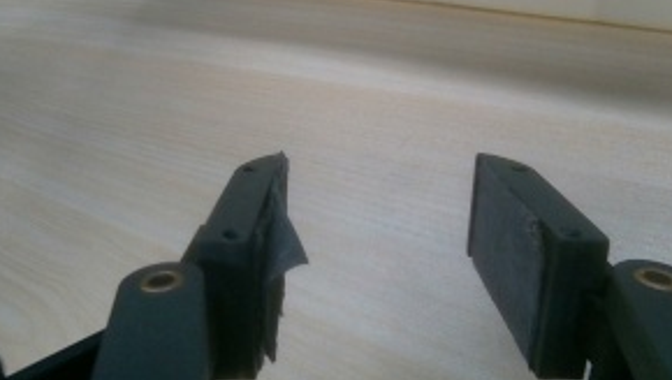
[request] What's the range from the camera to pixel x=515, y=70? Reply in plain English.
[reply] The distance between the lens and pixel x=515, y=70 is 16.2 cm.
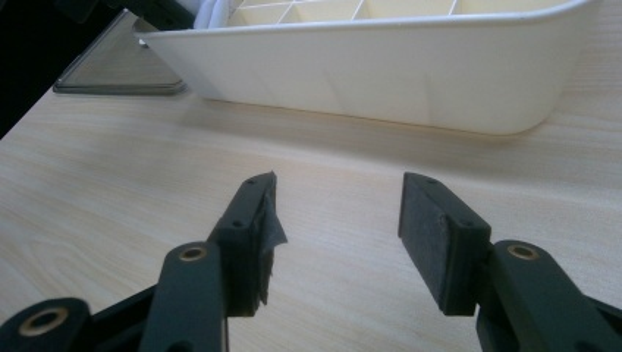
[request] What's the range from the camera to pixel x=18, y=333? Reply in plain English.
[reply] The distance between the lens and pixel x=18, y=333 is 5.0 cm.
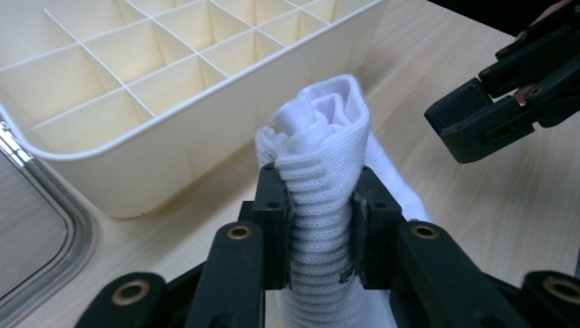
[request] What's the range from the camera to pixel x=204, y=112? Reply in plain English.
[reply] The distance between the lens and pixel x=204, y=112 is 16.0 cm.
